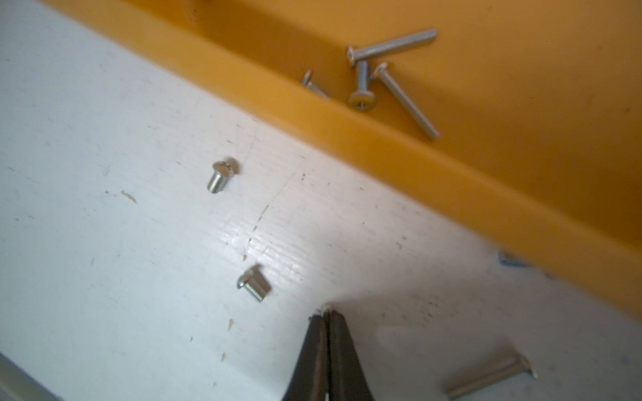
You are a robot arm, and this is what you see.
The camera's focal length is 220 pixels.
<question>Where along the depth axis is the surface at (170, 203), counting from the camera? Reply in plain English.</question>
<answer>Roughly 10.5 cm from the viewpoint.</answer>
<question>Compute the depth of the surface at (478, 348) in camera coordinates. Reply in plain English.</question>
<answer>Somewhere near 8.7 cm.</answer>
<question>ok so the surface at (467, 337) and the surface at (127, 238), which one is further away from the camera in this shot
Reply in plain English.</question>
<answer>The surface at (127, 238) is farther.</answer>
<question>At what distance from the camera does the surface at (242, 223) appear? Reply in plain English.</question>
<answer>Roughly 9.9 cm from the viewpoint.</answer>
